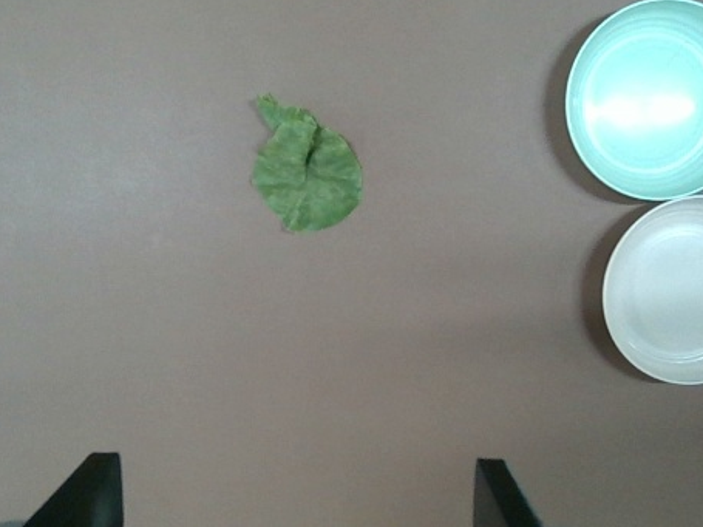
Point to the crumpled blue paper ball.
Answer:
The camera can't see the crumpled blue paper ball from here.
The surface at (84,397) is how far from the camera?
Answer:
624 millimeters, roughly.
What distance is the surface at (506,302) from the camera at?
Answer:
About 638 millimeters from the camera.
